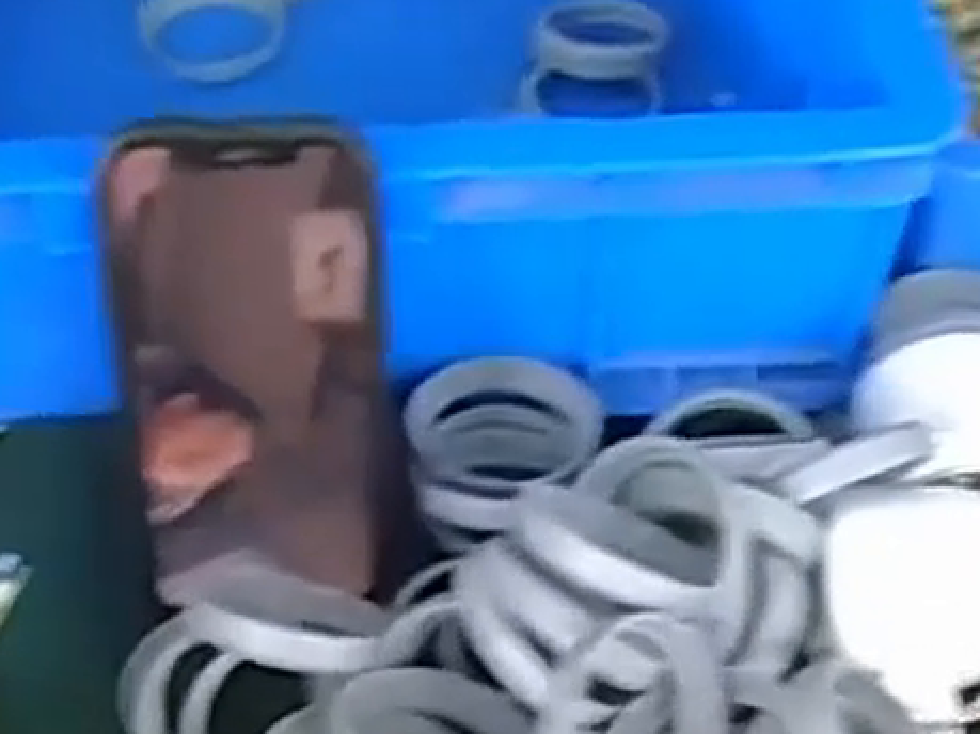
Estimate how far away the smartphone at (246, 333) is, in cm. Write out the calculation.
Edge pixels: (249, 125), (283, 573)
True size parallel to the image plane ≈ 12.8 cm
Apparent size = √((283 - 249)² + (573 - 125)²) = 449 px
Focal length ≈ 1600 px
Depth = focal length × true size / apparent size = 1600 × 12.8 / 449 = 45.6 cm
